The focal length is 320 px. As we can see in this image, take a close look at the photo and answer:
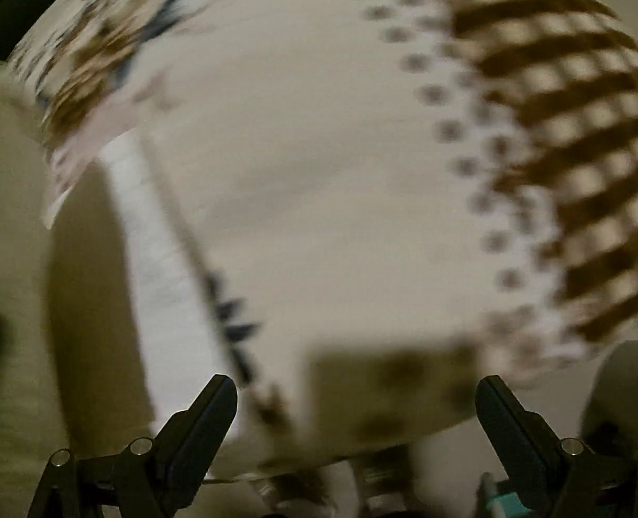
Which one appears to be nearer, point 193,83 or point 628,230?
point 628,230

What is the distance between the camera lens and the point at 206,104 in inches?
7.74

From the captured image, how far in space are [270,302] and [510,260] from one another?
0.455ft

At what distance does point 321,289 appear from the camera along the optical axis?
18.1 centimetres

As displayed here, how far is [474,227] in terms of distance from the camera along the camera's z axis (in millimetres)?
161

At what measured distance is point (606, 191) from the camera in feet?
0.428

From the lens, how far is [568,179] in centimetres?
14.0

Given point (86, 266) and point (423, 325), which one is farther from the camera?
point (86, 266)

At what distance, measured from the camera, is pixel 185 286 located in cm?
20.1

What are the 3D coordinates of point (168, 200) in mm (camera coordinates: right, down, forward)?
(-105, -42, 205)

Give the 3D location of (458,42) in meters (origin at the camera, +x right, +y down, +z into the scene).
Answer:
(0.082, -0.142, 0.157)

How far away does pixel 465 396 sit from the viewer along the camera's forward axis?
5.94 inches

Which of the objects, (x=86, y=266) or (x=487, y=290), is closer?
(x=487, y=290)

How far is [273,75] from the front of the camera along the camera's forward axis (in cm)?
18.4

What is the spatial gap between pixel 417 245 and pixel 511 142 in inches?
3.28

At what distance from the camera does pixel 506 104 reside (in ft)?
0.498

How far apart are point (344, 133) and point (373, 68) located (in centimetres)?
4.7

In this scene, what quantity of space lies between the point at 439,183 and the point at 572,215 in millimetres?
81

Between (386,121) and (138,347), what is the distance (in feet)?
0.738

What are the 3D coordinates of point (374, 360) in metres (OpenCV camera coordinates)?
(0.030, 0.055, 0.167)

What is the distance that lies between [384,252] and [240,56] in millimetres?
171
